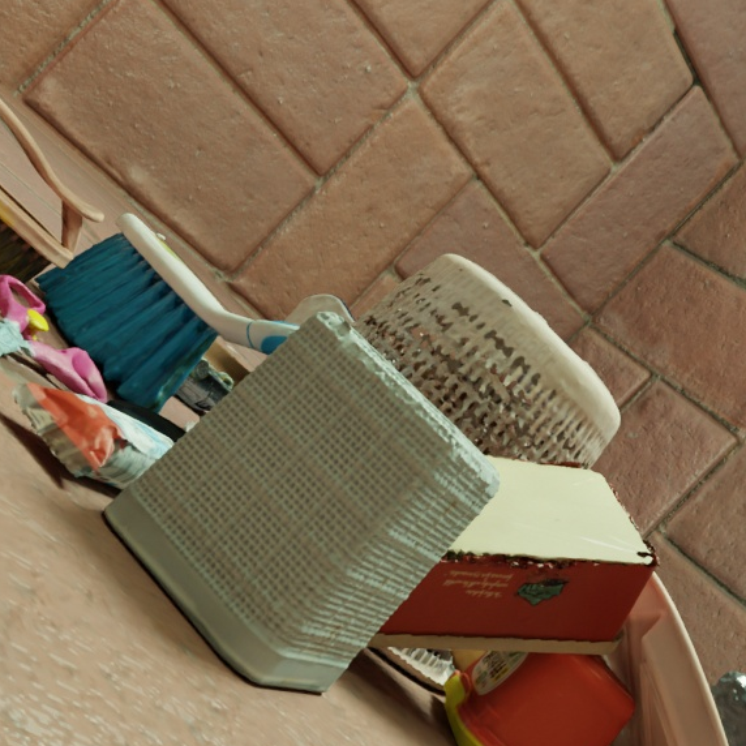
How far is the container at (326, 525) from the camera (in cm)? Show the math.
Endpoints: (419, 390), (189, 623)
True size ≈ 12.3 cm
Size in pixels = √((419 − 189)² + (623 − 390)²) = 327 px
Focal length ≈ 1200 px
Distance from the camera = focal length × true size / size in pixels = 1200 × 12.3 / 327 = 45.1 cm
